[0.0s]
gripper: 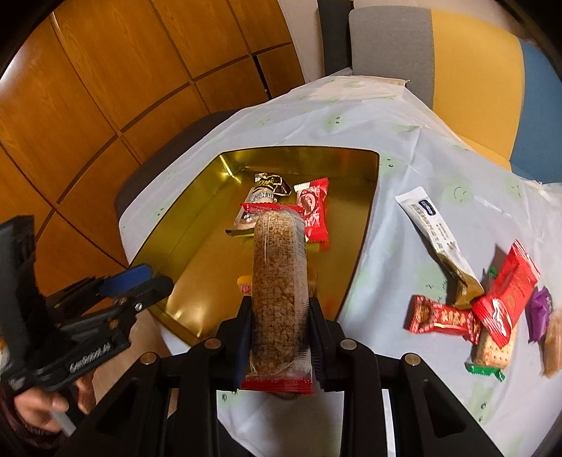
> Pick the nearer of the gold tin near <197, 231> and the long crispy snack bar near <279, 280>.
the long crispy snack bar
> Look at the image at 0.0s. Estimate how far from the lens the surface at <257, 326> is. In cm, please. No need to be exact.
10 centimetres
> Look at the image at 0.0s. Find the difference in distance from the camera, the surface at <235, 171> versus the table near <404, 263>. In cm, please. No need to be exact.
18 centimetres
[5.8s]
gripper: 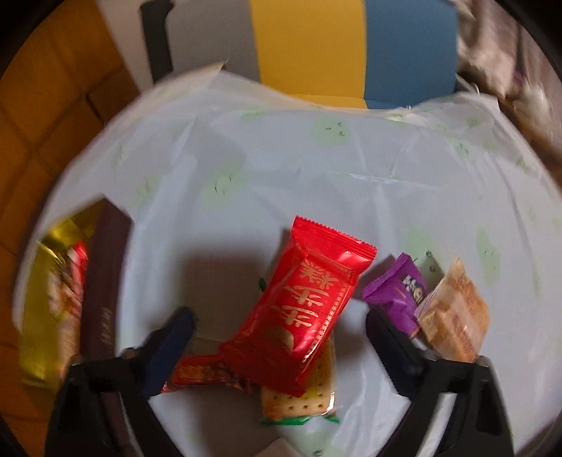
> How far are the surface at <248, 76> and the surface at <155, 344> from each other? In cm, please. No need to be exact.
85 centimetres
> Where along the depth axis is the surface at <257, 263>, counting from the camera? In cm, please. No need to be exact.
18 centimetres
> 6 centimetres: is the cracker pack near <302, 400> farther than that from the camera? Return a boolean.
true
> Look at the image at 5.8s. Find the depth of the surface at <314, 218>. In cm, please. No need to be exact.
19 centimetres
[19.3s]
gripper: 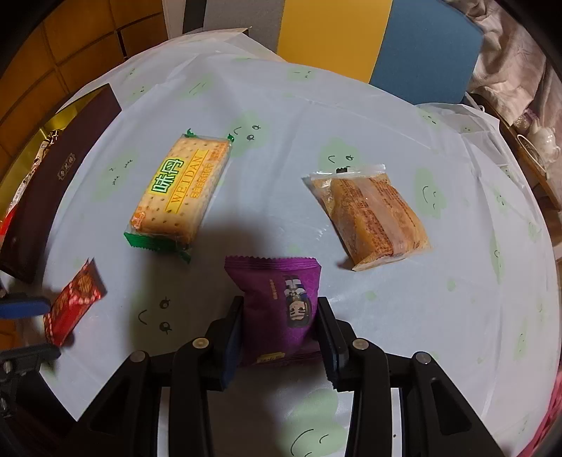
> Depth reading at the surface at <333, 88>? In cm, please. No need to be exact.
24 centimetres
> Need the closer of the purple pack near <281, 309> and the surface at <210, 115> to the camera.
the purple pack near <281, 309>
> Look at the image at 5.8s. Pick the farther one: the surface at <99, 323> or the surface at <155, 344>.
the surface at <99, 323>
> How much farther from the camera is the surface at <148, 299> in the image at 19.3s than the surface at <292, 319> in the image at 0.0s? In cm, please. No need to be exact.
2 centimetres
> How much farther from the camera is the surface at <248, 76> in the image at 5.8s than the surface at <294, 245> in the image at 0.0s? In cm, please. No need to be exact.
49 centimetres
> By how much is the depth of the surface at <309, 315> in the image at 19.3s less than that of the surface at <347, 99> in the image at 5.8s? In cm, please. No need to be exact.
51 centimetres
